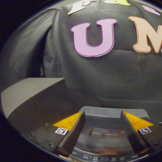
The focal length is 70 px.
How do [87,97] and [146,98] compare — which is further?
[87,97]

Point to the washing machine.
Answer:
[114,112]

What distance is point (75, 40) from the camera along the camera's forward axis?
434mm

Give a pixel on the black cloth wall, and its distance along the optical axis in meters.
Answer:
(121, 76), 0.397 meters

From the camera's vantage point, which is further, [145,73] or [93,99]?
[93,99]

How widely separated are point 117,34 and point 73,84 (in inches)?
20.20

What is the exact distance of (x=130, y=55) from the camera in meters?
0.317

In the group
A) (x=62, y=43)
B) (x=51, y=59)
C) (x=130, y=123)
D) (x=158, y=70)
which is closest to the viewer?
(x=130, y=123)

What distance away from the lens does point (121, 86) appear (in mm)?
420

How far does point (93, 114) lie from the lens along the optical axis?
1.128 feet

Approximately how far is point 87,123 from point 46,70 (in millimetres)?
584

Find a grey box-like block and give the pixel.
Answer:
(31, 94)

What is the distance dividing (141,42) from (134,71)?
0.699 feet

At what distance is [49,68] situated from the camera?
1.998 ft

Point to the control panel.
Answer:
(105,158)

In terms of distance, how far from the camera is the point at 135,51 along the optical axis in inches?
11.55

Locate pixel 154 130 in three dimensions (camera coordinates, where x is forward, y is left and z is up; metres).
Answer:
(0.031, -0.075, -0.068)

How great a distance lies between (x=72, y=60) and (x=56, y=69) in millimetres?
177

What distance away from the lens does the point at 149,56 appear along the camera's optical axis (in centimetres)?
25.7

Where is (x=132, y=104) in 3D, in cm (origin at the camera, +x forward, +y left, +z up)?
(42.6, -37.6, -20.8)

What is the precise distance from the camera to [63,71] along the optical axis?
1.919 feet
